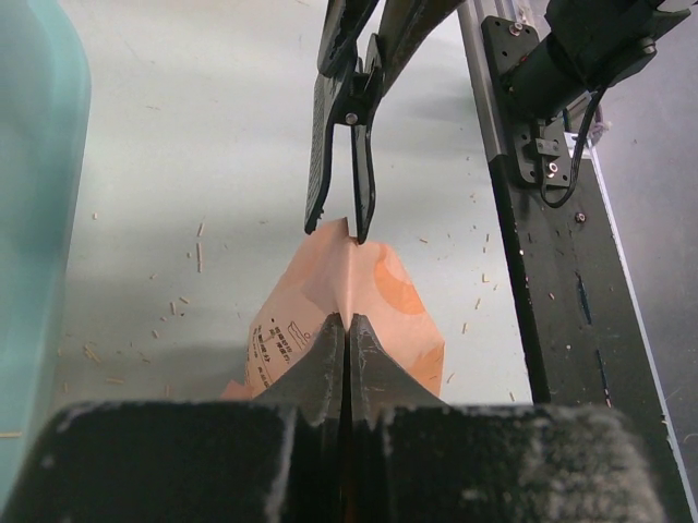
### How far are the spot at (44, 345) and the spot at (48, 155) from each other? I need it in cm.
around 8.3 cm

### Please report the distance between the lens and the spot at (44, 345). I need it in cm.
around 16.4 cm

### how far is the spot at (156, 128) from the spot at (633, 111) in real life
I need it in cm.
around 51.5 cm

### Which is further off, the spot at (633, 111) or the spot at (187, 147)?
the spot at (633, 111)

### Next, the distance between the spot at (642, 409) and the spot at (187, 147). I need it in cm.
around 43.4 cm

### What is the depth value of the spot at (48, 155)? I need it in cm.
around 18.4 cm

